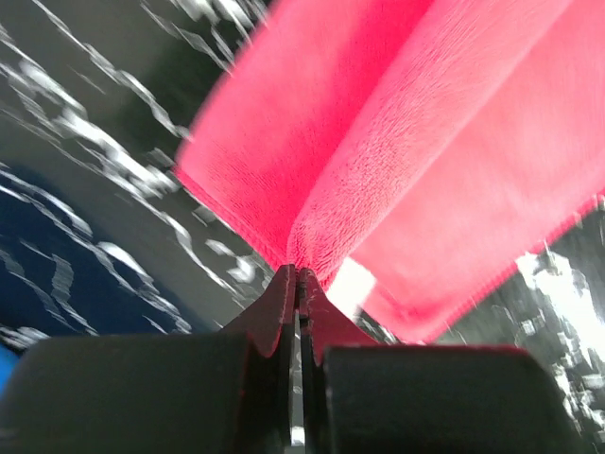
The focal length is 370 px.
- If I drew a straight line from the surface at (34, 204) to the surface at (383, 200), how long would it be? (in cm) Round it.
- My estimate is 21cm.
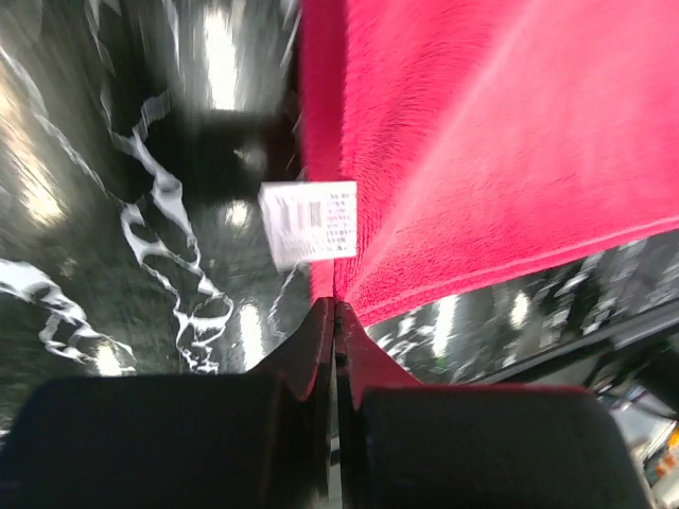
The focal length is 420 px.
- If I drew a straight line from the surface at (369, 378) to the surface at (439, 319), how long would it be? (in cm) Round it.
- My estimate is 20cm.
